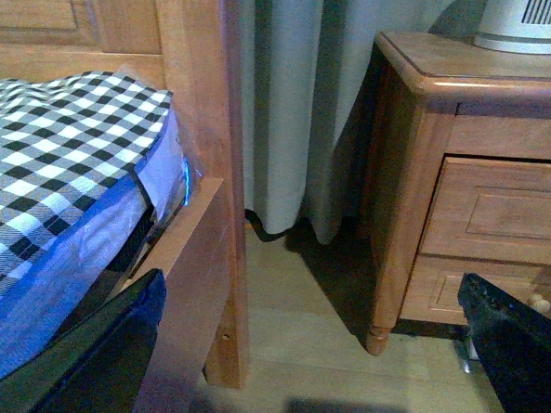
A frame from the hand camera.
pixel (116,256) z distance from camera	25.7 cm
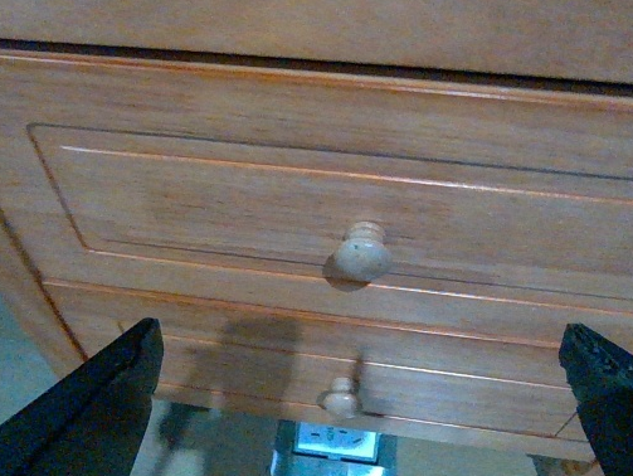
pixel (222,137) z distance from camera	19.3 cm
